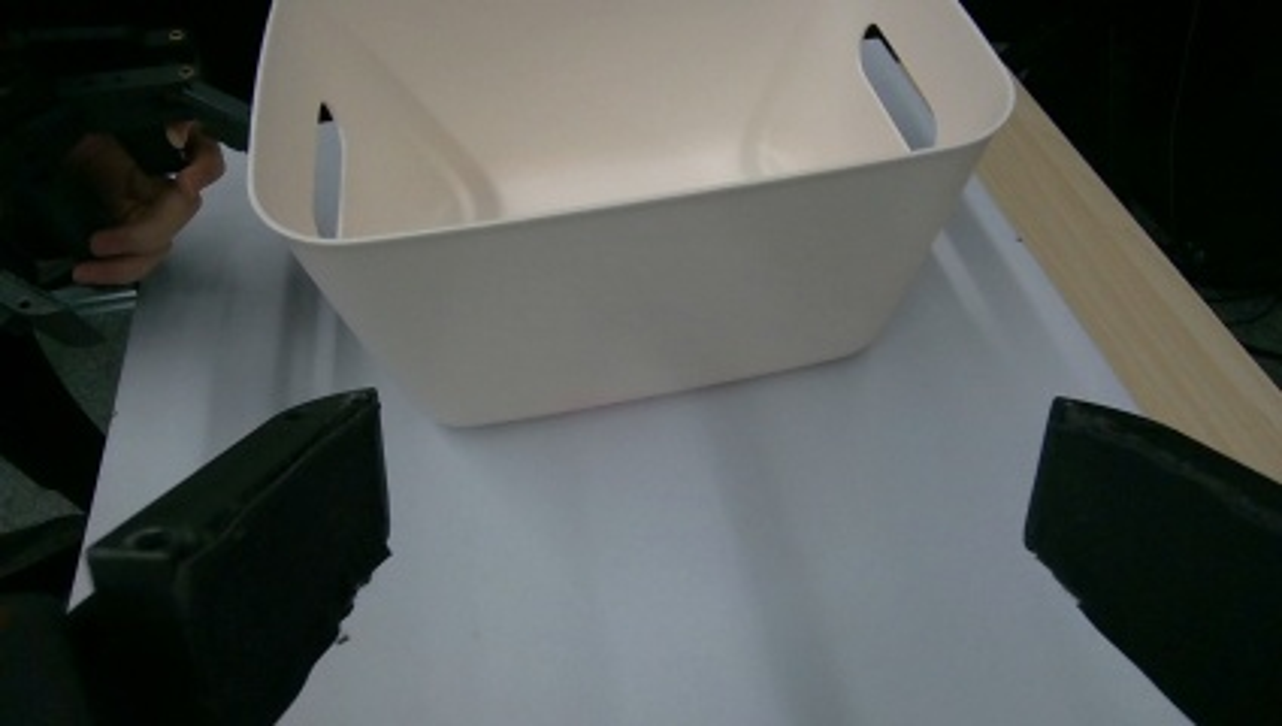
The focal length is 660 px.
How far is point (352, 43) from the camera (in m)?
0.308
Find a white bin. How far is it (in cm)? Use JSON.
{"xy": [575, 273], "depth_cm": 22.6}
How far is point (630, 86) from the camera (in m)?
0.371
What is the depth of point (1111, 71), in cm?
112.8
